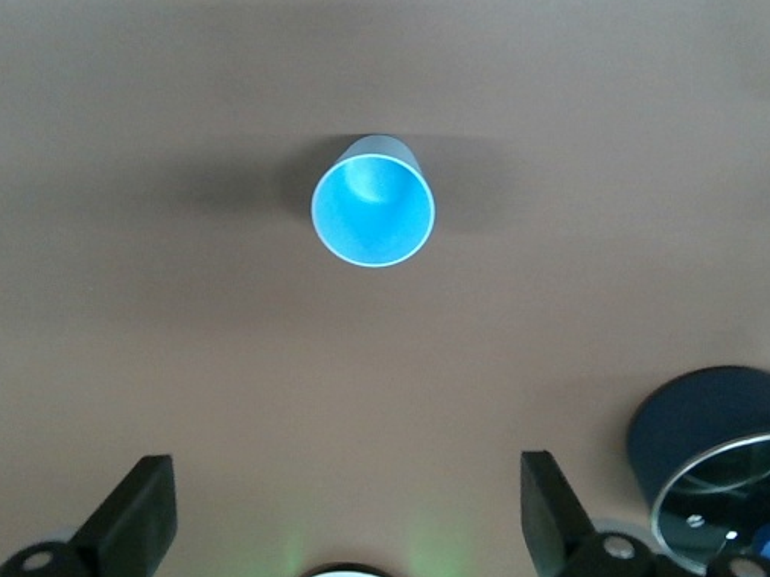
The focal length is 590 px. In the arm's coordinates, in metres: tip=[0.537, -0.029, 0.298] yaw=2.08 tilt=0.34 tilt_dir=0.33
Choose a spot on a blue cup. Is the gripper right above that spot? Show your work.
Blue cup: at (373, 206)
Spot straight below the gripper: (395, 151)
Error right in the picture ≈ -0.017 m
Error up in the picture ≈ -0.042 m
Picture right, in the arm's axes = (cos(yaw), sin(yaw)) = (cos(2.08), sin(2.08)) = (-0.487, 0.873)
Picture up, in the arm's axes = (-sin(yaw), cos(yaw)) = (-0.873, -0.487)
Move = error right * picture right + error up * picture up = -0.017 * (-0.487, 0.873) + (-0.042) * (-0.873, -0.487) = (0.045, 0.006) m
Goal = tip + move = (0.537, -0.029) + (0.045, 0.006) = (0.582, -0.023) m
Length of the move = sqrt(0.045^2 + 0.006^2) = 0.045 m
Lined up (within 0.02 m)? 0.045 >= 0.02, so no
